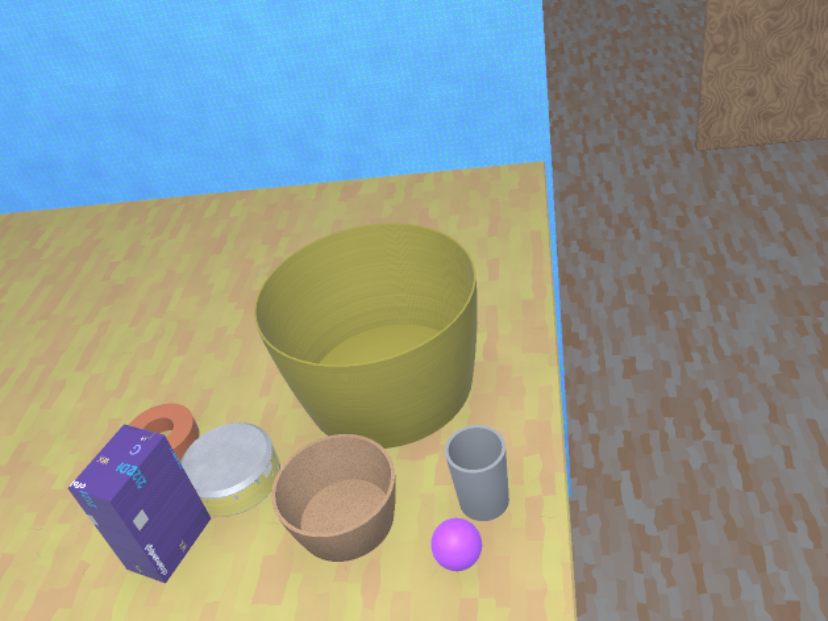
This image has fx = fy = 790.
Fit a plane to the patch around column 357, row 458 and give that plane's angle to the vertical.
About 11°
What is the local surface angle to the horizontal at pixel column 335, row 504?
About 0°
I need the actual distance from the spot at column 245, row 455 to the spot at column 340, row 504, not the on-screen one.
About 9.6 cm
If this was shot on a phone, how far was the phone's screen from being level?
About 51°
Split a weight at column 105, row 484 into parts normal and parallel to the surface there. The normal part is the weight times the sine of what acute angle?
About 90°
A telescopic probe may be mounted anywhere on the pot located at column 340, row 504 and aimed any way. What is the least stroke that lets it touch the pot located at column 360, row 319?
About 1.6 cm
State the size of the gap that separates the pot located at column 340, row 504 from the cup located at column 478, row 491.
About 4.4 cm
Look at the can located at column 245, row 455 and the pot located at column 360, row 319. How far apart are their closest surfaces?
About 4.1 cm
